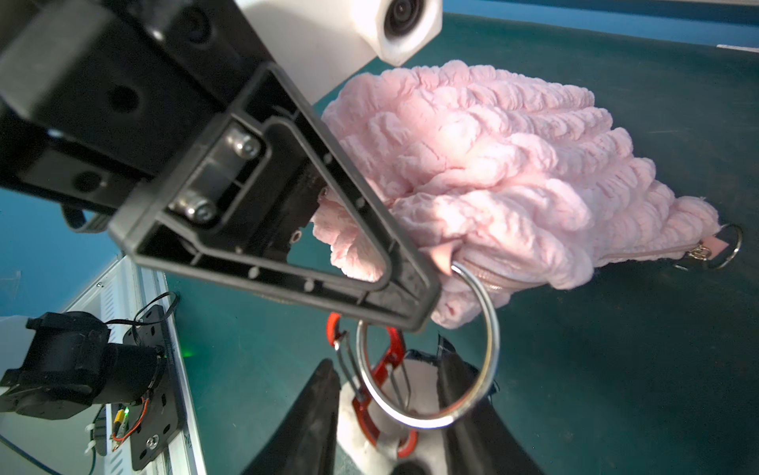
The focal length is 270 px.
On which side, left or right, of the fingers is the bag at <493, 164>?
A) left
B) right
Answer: B
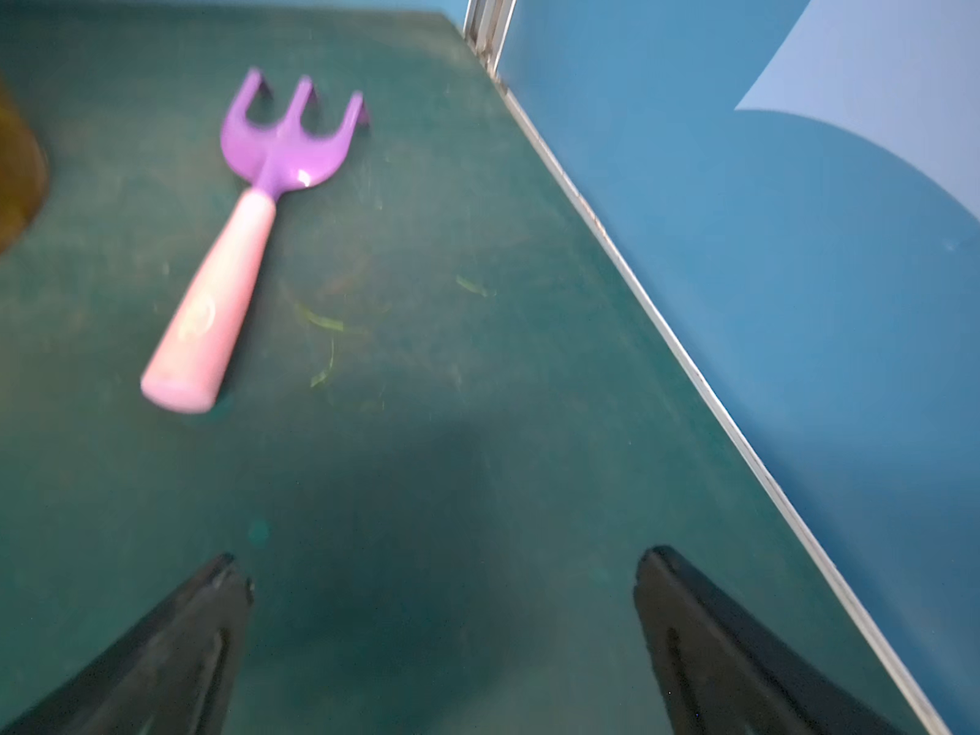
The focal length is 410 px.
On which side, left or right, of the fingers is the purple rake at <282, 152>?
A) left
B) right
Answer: A
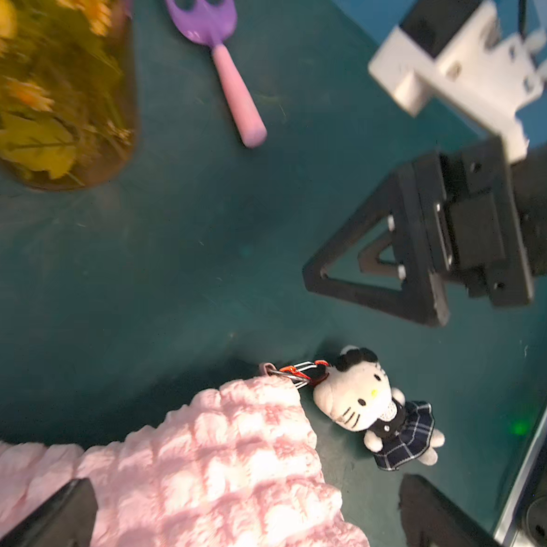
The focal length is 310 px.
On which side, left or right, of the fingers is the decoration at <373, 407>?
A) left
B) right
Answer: B
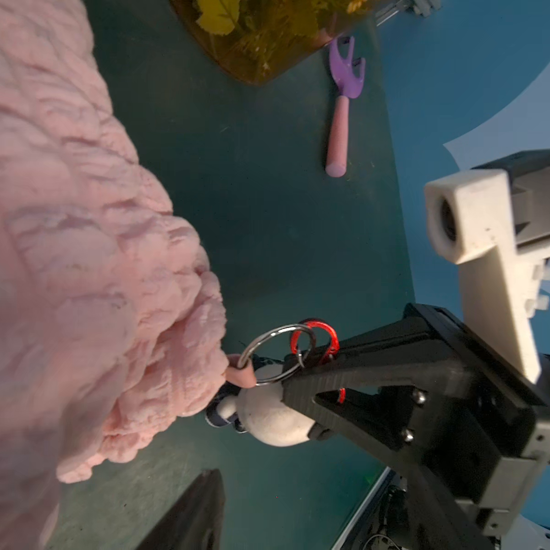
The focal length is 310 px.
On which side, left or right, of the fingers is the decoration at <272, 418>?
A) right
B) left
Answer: B
